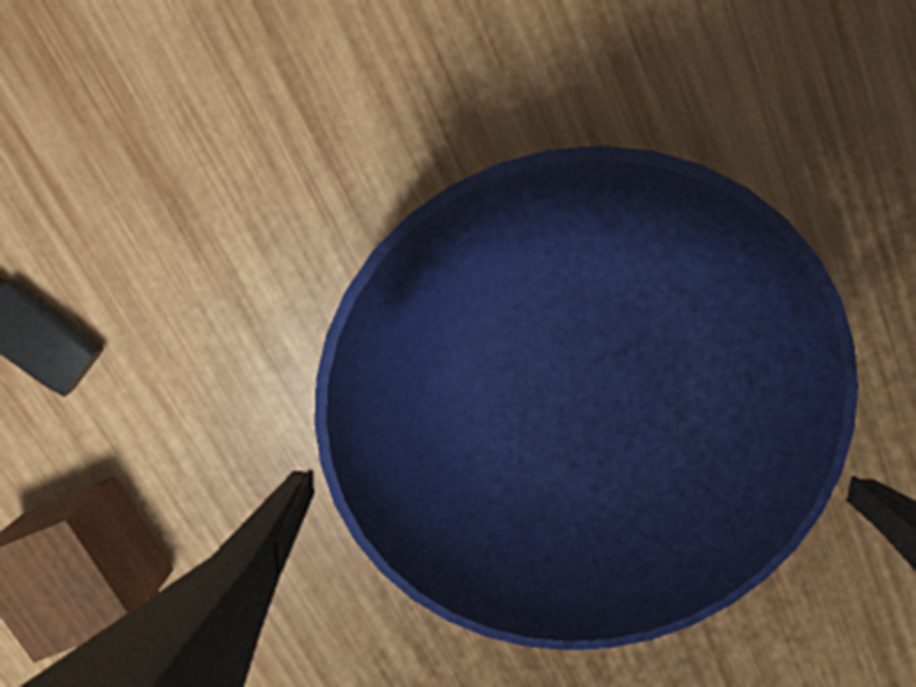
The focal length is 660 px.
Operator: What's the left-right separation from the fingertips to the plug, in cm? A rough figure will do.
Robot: 14 cm to the left.
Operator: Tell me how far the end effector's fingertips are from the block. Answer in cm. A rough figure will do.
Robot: About 15 cm.
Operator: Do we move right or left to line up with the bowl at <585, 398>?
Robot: Right.
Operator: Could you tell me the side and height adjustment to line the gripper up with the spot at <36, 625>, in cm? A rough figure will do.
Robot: 15 cm to the left, then 7 cm down.
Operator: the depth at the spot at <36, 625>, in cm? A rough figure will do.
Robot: About 19 cm.
